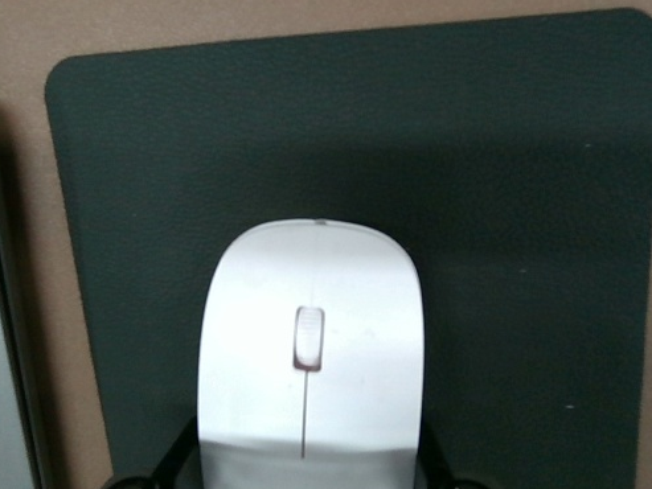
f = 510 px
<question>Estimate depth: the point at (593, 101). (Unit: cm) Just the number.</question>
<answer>13</answer>
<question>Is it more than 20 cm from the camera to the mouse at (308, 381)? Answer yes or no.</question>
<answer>No.</answer>
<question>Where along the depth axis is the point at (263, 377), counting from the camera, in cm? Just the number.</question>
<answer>12</answer>
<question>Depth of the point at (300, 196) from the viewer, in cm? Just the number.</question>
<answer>14</answer>
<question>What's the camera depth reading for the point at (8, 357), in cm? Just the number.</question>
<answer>15</answer>
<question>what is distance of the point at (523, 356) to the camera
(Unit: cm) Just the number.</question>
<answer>14</answer>
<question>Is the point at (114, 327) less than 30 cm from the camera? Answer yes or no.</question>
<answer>Yes.</answer>
